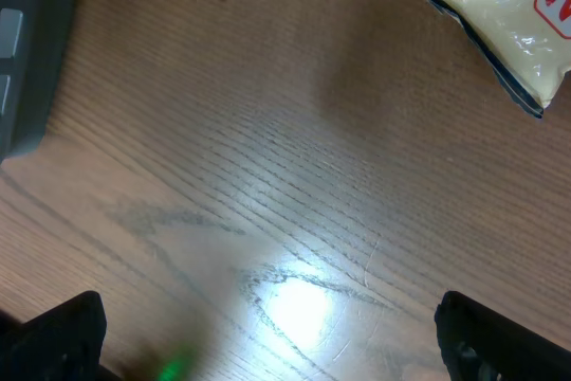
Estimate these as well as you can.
> How far above or below the gripper's pointing line does the snack bag located at [535, 36] sit in the in-hand camera?
(A) 68 millimetres up
(B) 68 millimetres down
A
> Is the snack bag located at [535, 36] right of the gripper or left of it?
(A) left
(B) right
B
> Distance of the snack bag located at [535, 36] from the lens?
(A) 253 millimetres
(B) 130 millimetres
B
